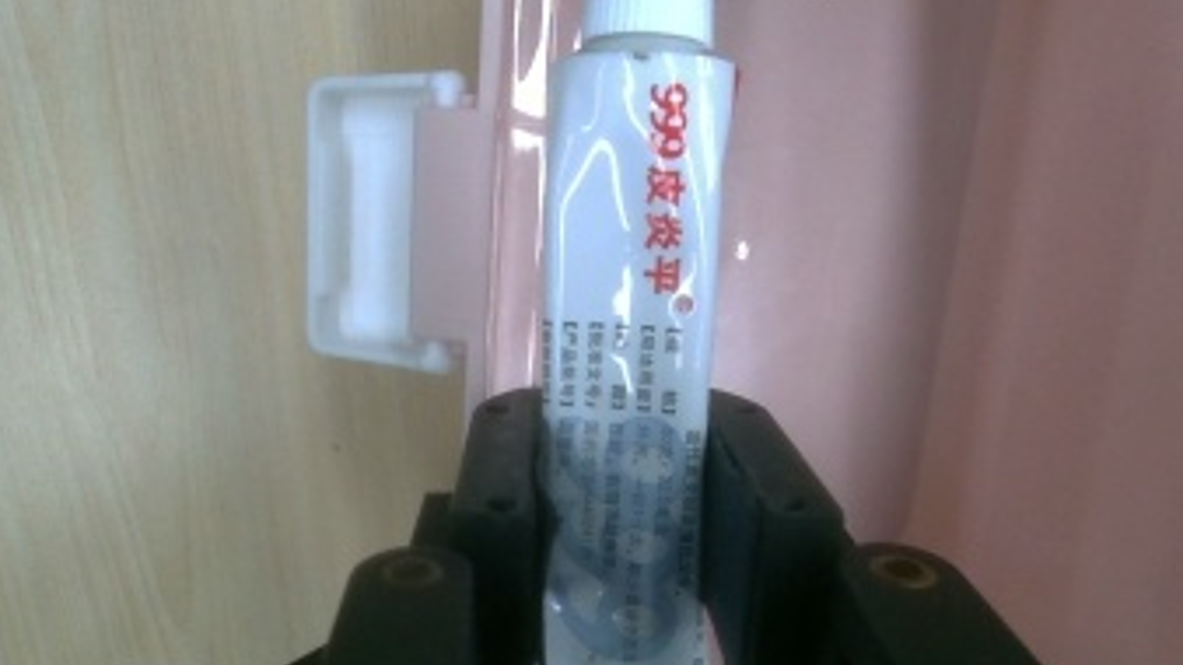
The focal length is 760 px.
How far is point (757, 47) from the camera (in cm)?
22.2
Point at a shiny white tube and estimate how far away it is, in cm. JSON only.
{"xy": [628, 330], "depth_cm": 8.4}
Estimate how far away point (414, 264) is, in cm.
10.8
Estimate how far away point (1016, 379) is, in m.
0.22
